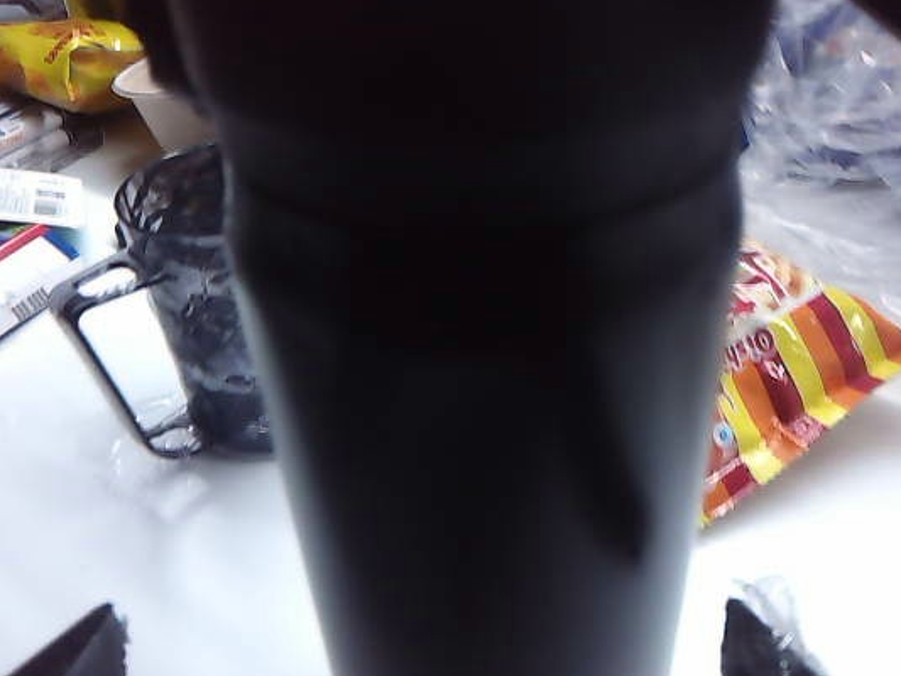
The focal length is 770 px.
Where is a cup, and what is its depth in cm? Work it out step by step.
Pixel: (168, 207)
Opposite edges: (127, 180), (175, 455)
Size in pixels = sqrt((175 - 127)**2 + (455 - 180)**2) = 279 px
Actual size ~ 10.0 cm
Depth = focal length * actual size / size in pixels = 770 * 10.0 / 279 = 27.6 cm
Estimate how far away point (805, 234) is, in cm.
38.9
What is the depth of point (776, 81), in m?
0.35
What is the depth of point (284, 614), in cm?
23.5
